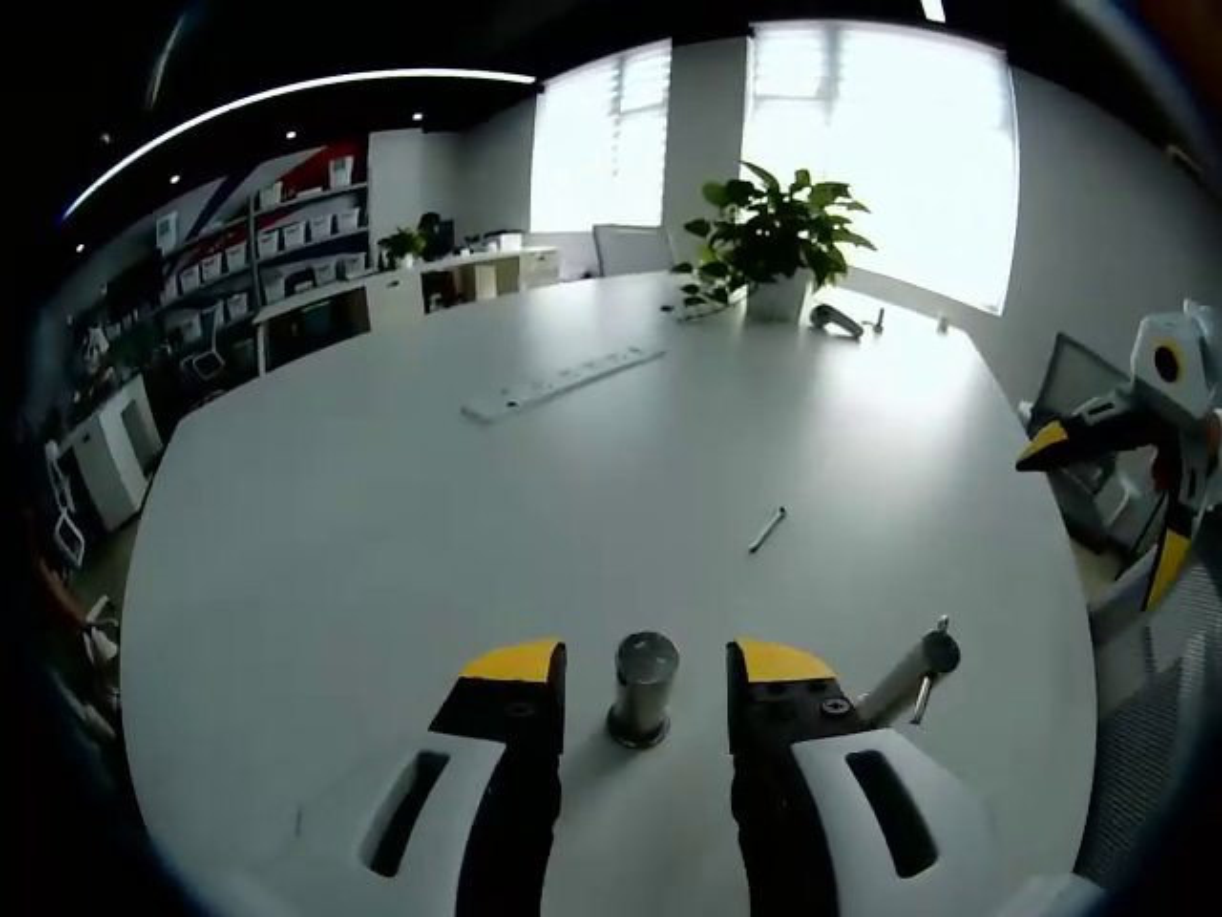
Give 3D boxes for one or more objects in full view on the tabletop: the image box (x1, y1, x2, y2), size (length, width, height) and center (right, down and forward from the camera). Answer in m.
- gray metal cylinder: [607, 632, 680, 749], [0.021, 0.019, 0.065], [0.009, 0.088, 0.127] m

